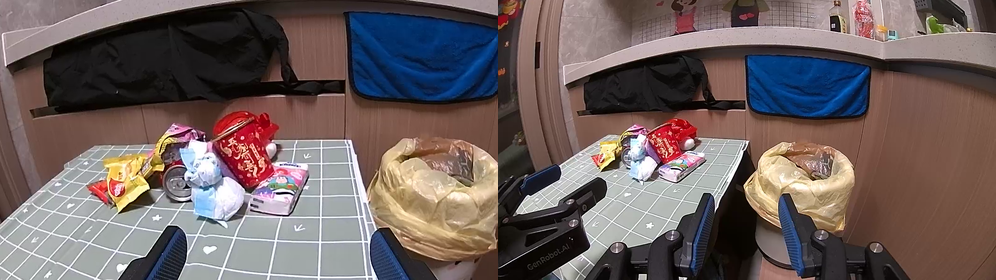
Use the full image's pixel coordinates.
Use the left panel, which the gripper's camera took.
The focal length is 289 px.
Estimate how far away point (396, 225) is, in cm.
40.8
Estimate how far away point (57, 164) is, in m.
0.685
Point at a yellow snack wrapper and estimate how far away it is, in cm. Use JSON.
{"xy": [125, 181], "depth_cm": 38.5}
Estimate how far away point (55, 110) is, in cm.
62.6
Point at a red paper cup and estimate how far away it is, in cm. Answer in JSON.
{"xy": [240, 149], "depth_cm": 38.2}
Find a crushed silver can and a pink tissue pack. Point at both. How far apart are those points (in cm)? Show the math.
Crushed silver can: at (178, 182), depth ≈ 38.6 cm
Pink tissue pack: at (279, 191), depth ≈ 36.2 cm
Difference in the image plane ≈ 14.2 cm
Depth difference = 38.6 - 36.2 = 2.4 cm
Total distance = √(difference in the image plane² + depth difference²) = √(14.2² + 2.4²) = 14.4 cm
